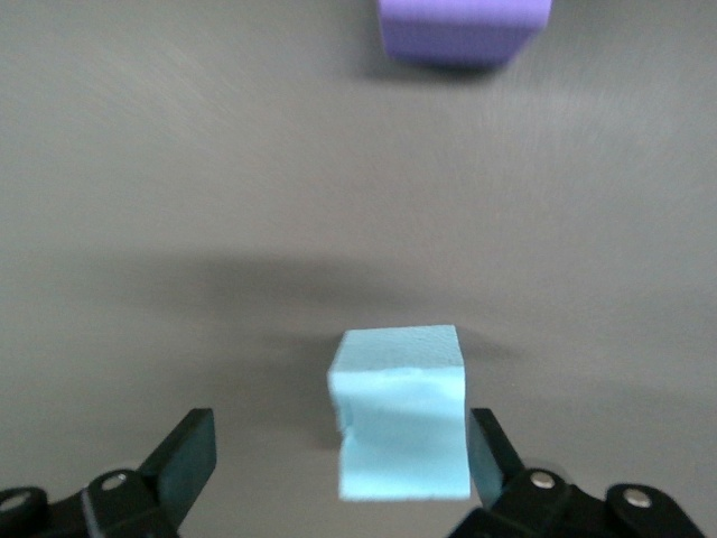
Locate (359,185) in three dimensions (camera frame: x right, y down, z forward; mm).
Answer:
(-1, -45, 231)

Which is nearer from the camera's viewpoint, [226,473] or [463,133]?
[463,133]

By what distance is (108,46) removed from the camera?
0.229 metres

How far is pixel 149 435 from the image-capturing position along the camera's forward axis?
26.9cm

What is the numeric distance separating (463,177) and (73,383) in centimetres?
26.4

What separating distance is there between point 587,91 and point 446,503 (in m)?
0.242

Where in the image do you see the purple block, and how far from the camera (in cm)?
(465, 25), 17.4 cm

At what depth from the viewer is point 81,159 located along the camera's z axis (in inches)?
9.49

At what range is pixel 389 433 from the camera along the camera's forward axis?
0.178m

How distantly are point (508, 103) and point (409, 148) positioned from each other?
0.176 ft

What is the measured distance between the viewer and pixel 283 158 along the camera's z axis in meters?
0.231

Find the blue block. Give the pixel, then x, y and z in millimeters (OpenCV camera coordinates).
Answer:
(402, 426), at (17, 64, 177)

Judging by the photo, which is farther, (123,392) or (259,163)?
(123,392)

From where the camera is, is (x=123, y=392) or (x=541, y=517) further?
(x=123, y=392)

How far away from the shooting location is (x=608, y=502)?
98 mm

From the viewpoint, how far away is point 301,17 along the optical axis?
0.218 metres

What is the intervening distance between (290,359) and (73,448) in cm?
15.9

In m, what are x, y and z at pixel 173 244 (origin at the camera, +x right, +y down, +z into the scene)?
(-0.107, -0.015, 0.245)

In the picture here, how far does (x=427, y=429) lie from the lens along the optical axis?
0.576ft
